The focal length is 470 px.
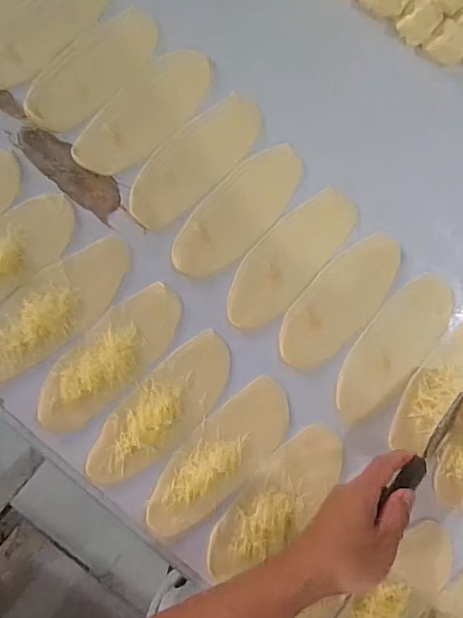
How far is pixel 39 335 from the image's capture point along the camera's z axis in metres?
0.48

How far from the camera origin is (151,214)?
1.690 feet

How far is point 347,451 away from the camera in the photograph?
50.4 centimetres

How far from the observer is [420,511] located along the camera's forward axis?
0.51 meters

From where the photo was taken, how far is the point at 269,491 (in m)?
0.49

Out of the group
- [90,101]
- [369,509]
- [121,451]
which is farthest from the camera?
[90,101]

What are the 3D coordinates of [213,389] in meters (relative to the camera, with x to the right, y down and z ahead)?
(-0.019, 0.086, 0.501)

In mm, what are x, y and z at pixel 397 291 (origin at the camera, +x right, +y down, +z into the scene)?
(190, -20, 534)

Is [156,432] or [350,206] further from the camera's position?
[350,206]

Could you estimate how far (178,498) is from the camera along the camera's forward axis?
475 millimetres

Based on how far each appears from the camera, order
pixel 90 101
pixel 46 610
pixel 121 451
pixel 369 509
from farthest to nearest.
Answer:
pixel 46 610, pixel 90 101, pixel 121 451, pixel 369 509

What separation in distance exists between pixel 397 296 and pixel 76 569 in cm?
110.2

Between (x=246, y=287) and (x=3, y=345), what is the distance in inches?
10.18

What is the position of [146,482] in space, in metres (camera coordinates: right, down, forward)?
(-0.087, 0.177, 0.476)

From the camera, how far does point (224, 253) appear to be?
511mm

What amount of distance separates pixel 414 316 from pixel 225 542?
0.32 metres

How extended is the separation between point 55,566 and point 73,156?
109.7 cm

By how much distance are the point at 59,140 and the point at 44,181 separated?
0.161 feet

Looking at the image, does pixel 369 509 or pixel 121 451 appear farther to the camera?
pixel 121 451

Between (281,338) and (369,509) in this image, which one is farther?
(281,338)

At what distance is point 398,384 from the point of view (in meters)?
0.52

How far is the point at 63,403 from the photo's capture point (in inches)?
18.66

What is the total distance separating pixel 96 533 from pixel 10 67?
1095 millimetres
